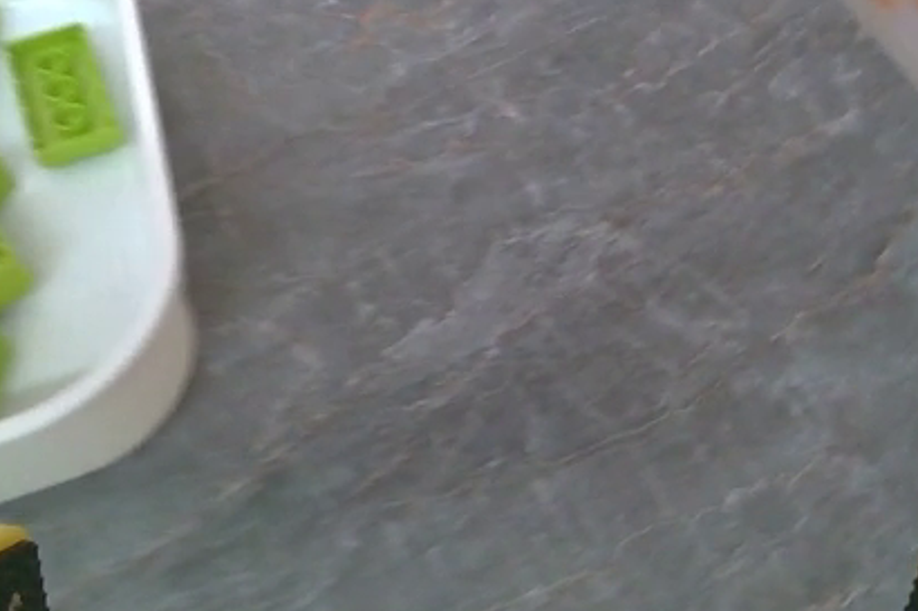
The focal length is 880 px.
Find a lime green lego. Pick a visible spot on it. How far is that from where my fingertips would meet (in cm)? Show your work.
Where the fingertips would meet: at (476, 567), depth ~ 9.3 cm
Lime green lego: at (63, 95), depth ~ 34.1 cm
Ahead = object depth - fingertip depth = 34.1 - 9.3 = 24.8 cm
Right of the fingertips ~ -16.0 cm
Down from the fingertips ~ -9.1 cm
Total distance = sqrt(ahead**2 + right**2 + down**2) = sqrt(24.8**2 + (-16.0)**2 + (-9.1)**2) = 30.9 cm
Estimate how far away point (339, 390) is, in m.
0.287
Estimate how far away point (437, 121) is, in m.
0.351
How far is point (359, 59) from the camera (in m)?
0.369
